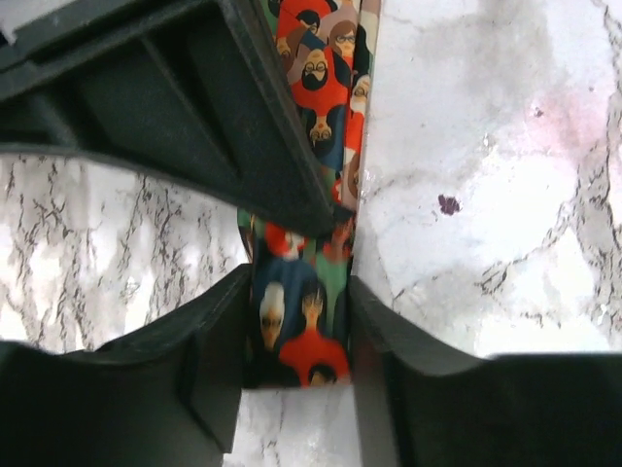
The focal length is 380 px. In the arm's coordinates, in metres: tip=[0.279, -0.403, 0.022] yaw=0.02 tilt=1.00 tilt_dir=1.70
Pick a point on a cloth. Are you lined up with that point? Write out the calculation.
Cloth: pixel (325, 38)
Spot straight below the gripper: (297, 286)
Gap right in the picture ~ 0.013 m
Gap up in the picture ~ 0.097 m
Picture right, in the arm's axes = (cos(yaw), sin(yaw)) = (cos(0.02), sin(0.02)) = (1.000, 0.020)
Picture up, in the arm's axes = (-sin(yaw), cos(yaw)) = (-0.020, 1.000)
Move = gap right * picture right + gap up * picture up = 0.013 * (1.000, 0.020) + 0.097 * (-0.020, 1.000) = (0.011, 0.097) m
Target = tip + move = (0.279, -0.403) + (0.011, 0.097) = (0.290, -0.306) m
Distance to move = sqrt(0.011**2 + 0.097**2) = 0.098 m
Lined up (within 0.02 m)? 0.098 >= 0.02, so no
